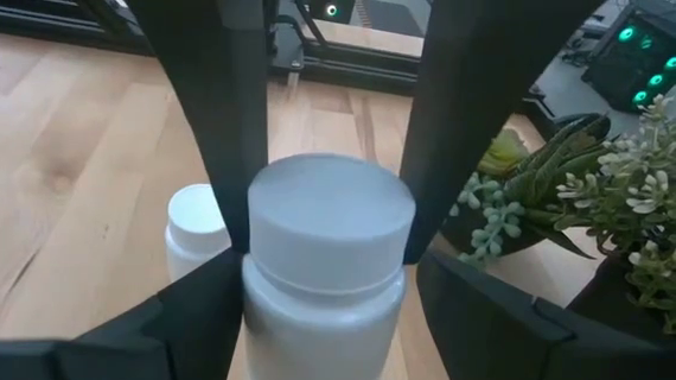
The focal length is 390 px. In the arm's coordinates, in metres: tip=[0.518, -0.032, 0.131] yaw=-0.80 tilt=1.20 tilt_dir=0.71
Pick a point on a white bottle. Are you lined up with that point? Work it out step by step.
White bottle: at (332, 206)
Going straight down, the gripper lands at: (333, 277)
Offset right in the image ≈ -0.008 m
Offset up in the image ≈ -0.007 m, after correcting for the viewing angle (in raw pixels, the point is above the landing spot)
Image right, in the arm's axes = (cos(yaw), sin(yaw)) = (cos(-0.80), sin(-0.80)) = (0.697, -0.717)
Image up, in the arm's axes = (-sin(yaw), cos(yaw)) = (0.717, 0.697)
Move = offset right · image right + offset up · image up = -0.008 · (0.697, -0.717) + (-0.007) · (0.717, 0.697) = (-0.011, 0.001) m
Goal = tip + move = (0.518, -0.032) + (-0.011, 0.001) = (0.507, -0.031) m
Length of the move = √((-0.011)² + 0.001²) = 0.011 m
Lined up (within 0.02 m)? 0.011 < 0.02, so yes
